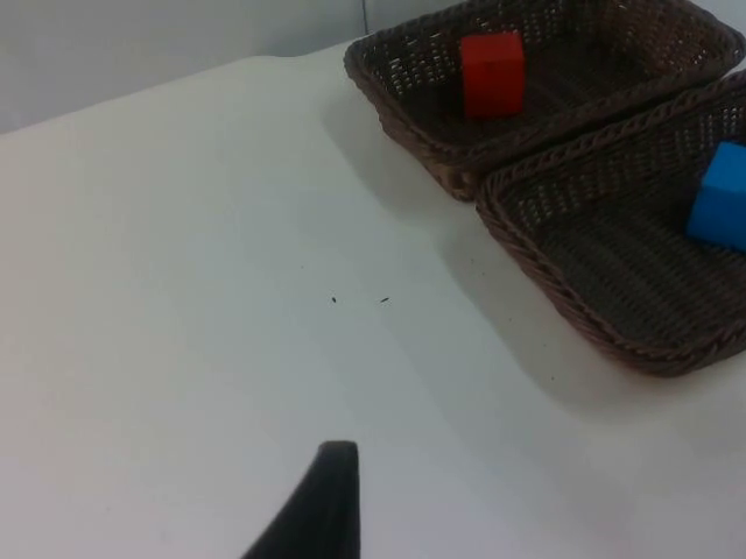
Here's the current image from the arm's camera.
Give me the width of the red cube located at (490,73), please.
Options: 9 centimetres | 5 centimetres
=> 5 centimetres
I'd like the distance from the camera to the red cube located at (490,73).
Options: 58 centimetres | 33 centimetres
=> 58 centimetres
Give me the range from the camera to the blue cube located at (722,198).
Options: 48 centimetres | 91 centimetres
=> 48 centimetres
